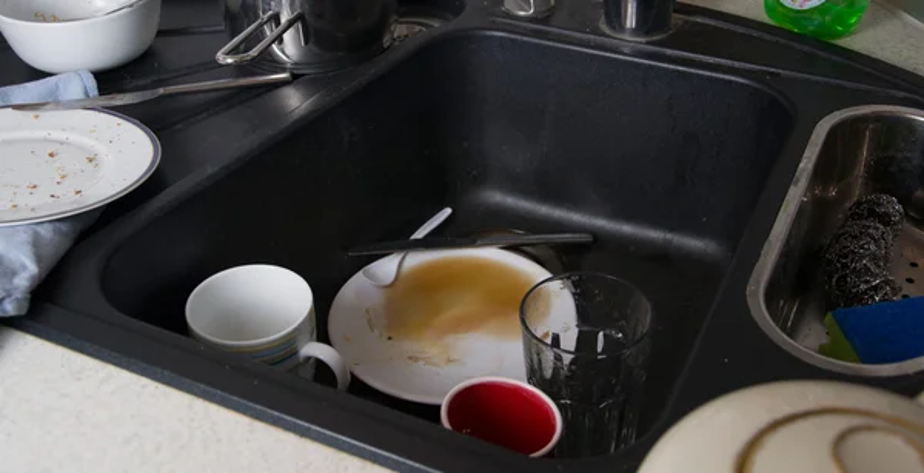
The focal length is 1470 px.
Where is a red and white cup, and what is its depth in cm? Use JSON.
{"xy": [504, 415], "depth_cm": 88.8}
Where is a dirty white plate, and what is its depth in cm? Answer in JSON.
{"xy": [421, 356], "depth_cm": 106.2}
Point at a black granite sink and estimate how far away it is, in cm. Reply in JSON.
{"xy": [490, 176], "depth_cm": 124.9}
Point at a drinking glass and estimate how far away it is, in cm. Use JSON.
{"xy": [589, 356], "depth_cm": 90.4}
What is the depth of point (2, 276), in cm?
88.2
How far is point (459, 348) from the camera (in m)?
1.06
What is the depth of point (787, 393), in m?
0.67
